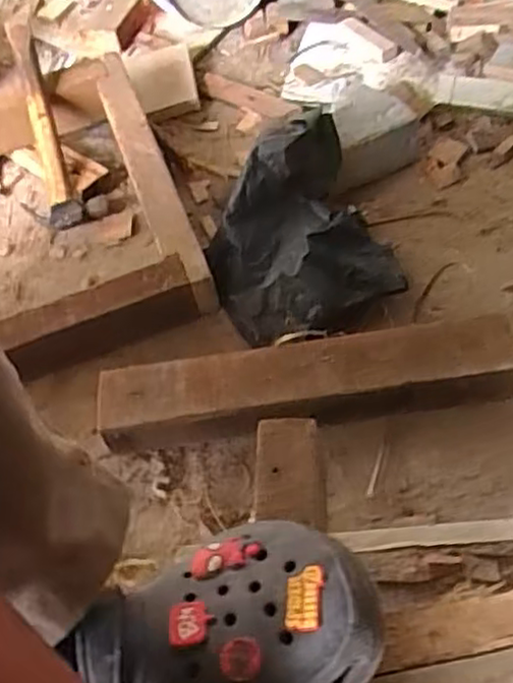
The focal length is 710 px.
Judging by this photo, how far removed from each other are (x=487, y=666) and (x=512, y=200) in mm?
508

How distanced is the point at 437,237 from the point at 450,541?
1.099 ft

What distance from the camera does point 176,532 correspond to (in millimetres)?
593

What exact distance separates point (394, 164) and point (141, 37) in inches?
18.18

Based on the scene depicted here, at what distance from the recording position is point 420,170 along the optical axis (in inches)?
31.95

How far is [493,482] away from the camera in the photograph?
585mm

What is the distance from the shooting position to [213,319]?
28.54 inches

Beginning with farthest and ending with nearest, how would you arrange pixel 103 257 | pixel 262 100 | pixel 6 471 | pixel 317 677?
pixel 262 100, pixel 103 257, pixel 317 677, pixel 6 471

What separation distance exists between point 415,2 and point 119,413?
736mm

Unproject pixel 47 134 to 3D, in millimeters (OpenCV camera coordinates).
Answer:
(-240, -238, 818)

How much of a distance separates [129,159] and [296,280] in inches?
10.18

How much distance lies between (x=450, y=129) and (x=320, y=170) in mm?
226

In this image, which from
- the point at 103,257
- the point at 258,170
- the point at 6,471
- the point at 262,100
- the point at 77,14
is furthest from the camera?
the point at 77,14

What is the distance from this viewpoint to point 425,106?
0.871 metres

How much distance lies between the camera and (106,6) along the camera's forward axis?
3.464 feet

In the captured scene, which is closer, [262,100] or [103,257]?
[103,257]

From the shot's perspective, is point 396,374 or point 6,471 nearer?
point 6,471

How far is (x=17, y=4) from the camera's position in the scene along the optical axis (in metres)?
1.163

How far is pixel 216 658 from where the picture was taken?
360mm

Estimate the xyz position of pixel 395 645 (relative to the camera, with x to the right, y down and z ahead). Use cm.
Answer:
(9.0, 19.7, 46.2)

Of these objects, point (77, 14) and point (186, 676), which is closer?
point (186, 676)

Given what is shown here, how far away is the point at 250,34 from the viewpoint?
1.025 metres

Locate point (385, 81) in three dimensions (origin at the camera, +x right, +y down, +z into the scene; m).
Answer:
(0.172, -0.347, 0.930)
